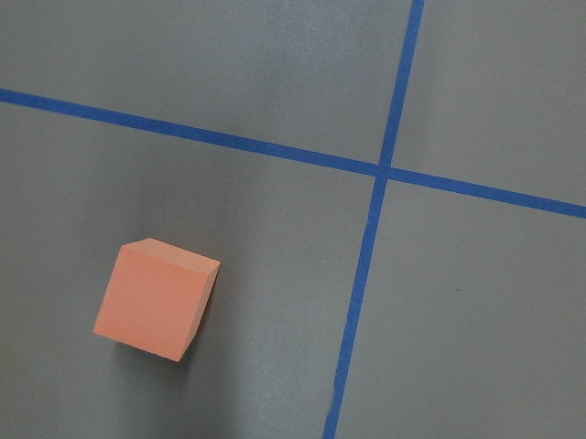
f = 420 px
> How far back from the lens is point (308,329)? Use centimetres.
34.8 cm
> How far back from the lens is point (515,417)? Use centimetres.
35.6 cm
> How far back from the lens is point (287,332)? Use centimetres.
34.7 cm
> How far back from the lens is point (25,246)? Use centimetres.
33.7 cm
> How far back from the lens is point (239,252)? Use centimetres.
34.4 cm
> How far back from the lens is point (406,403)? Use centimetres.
35.2 cm
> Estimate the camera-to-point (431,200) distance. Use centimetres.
34.8 cm
